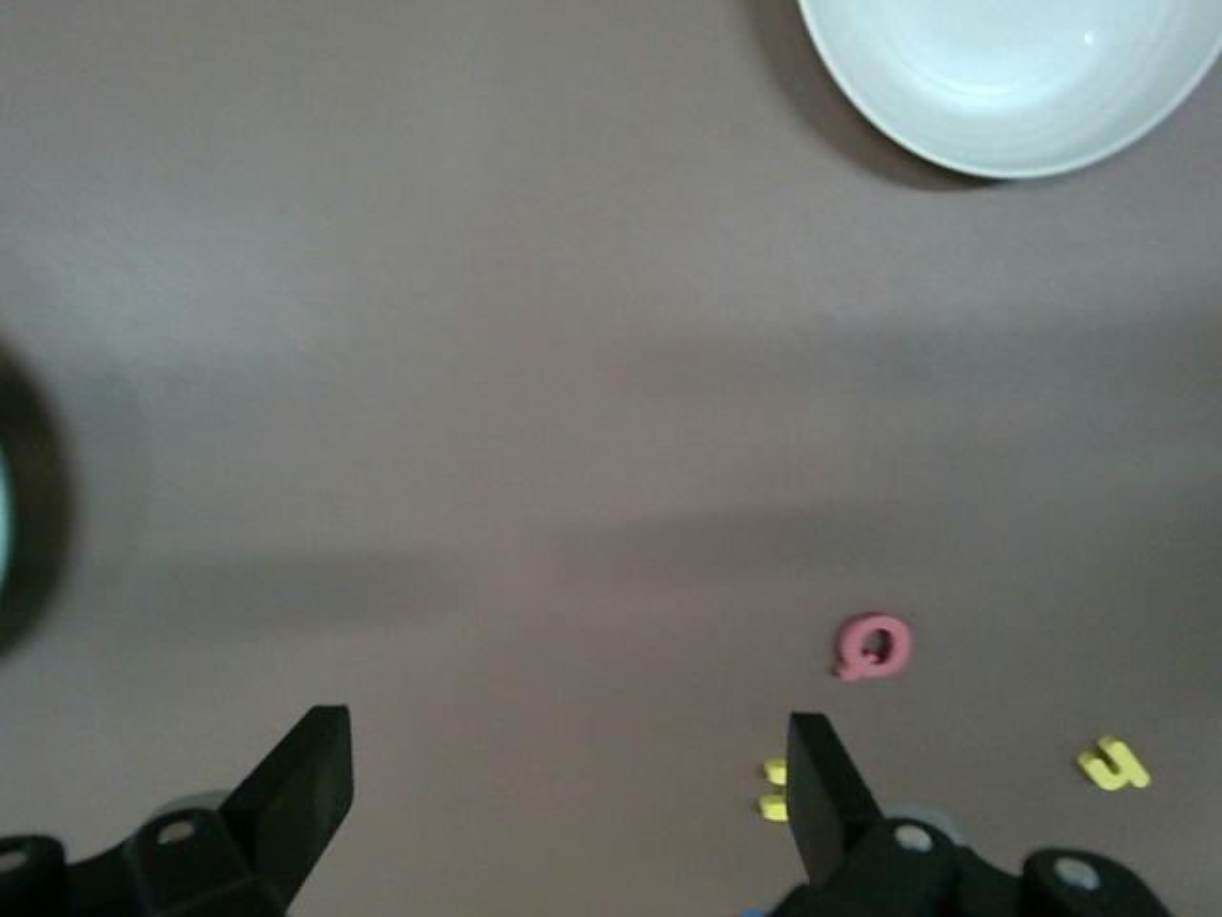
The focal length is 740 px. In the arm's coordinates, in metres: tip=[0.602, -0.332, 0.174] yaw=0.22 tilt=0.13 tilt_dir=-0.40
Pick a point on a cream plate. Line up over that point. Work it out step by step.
Cream plate: pixel (1011, 86)
Going straight down, the gripper lands at: (554, 540)
Gap right in the image ≈ 0.204 m
Gap up in the image ≈ 0.196 m
Image right, in the arm's axes = (cos(yaw), sin(yaw)) = (cos(0.22), sin(0.22)) = (0.976, 0.218)
Image up, in the arm's axes = (-sin(yaw), cos(yaw)) = (-0.218, 0.976)
Move = gap right · image right + gap up · image up = 0.204 · (0.976, 0.218) + 0.196 · (-0.218, 0.976) = (0.156, 0.236) m
Goal = tip + move = (0.602, -0.332) + (0.156, 0.236) = (0.758, -0.096) m
Distance to move = √(0.156² + 0.236²) = 0.283 m
Lined up before the move (within 0.02 m)? 0.283 ≥ 0.02, so no
